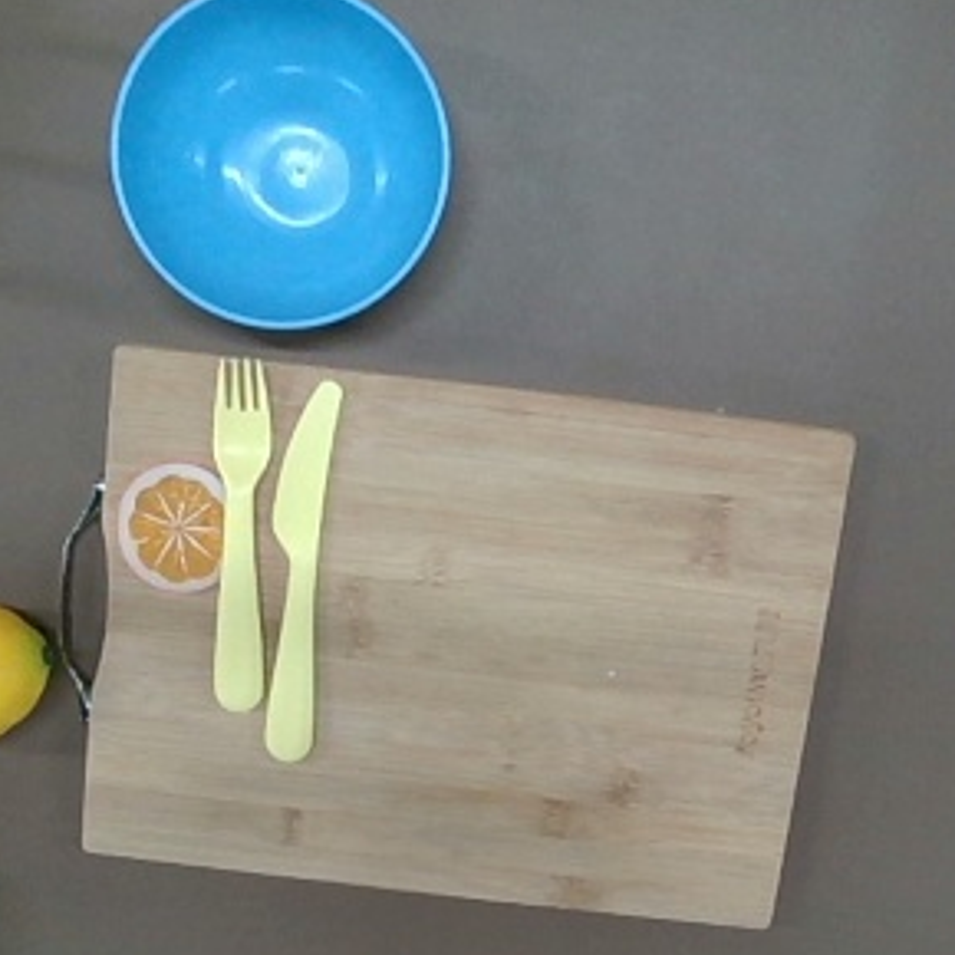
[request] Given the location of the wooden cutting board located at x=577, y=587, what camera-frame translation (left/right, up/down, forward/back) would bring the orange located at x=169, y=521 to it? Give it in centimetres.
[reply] 18.2 centimetres to the right, then 2.9 centimetres down, then 1.0 centimetres forward.
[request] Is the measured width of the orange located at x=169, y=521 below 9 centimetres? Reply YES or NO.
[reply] YES.
